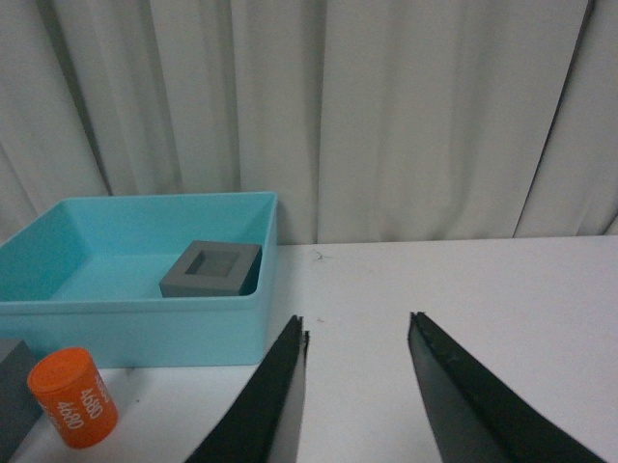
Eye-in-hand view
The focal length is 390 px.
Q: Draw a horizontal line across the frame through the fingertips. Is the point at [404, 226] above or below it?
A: Above
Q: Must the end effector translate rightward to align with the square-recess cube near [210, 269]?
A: No
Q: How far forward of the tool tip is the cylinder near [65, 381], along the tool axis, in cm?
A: 13.1 centimeters
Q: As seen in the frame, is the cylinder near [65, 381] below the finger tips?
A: Yes
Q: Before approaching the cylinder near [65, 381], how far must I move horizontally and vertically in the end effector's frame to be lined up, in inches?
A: Left by 8.1 inches, then down by 7.3 inches
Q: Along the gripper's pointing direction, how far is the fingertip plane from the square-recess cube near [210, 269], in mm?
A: 296 millimeters
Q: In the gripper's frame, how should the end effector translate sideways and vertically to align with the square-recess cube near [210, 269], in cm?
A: Left by 12.5 centimeters, then down by 19.1 centimeters
